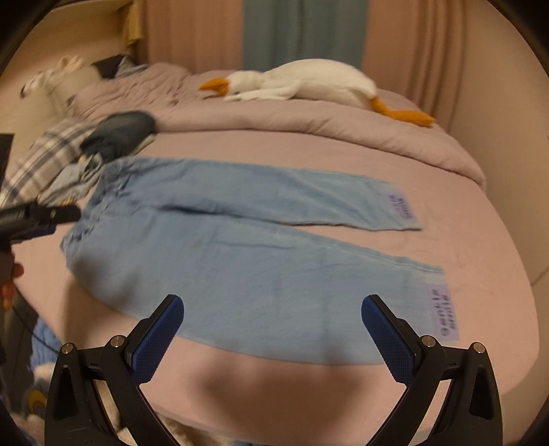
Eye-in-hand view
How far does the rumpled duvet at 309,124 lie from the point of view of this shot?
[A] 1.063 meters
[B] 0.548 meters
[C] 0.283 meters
[B] 0.548 meters

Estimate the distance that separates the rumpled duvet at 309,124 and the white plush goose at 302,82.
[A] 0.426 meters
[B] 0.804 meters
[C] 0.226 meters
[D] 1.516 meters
[C] 0.226 meters

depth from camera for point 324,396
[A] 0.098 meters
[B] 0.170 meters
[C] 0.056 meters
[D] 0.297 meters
[B] 0.170 meters

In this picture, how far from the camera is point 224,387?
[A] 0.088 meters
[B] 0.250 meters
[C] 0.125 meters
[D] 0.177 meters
[D] 0.177 meters

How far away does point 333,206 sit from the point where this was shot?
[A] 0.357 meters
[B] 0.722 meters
[A] 0.357 meters

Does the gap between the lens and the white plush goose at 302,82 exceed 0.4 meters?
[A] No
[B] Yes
[B] Yes

